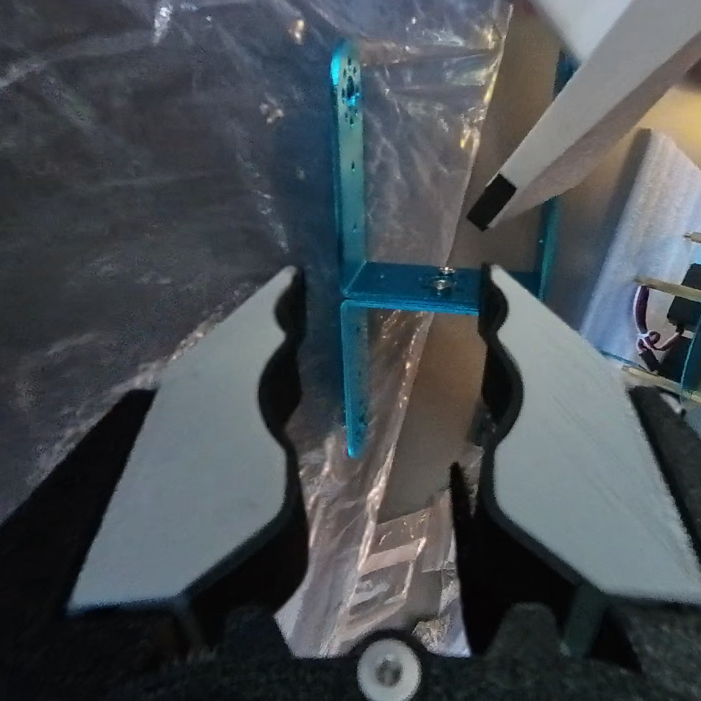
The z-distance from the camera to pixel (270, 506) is 7.4 cm.
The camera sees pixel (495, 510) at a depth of 7.1 cm.
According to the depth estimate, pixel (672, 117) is 28.2 cm from the camera.
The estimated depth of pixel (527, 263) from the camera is 23.9 cm.
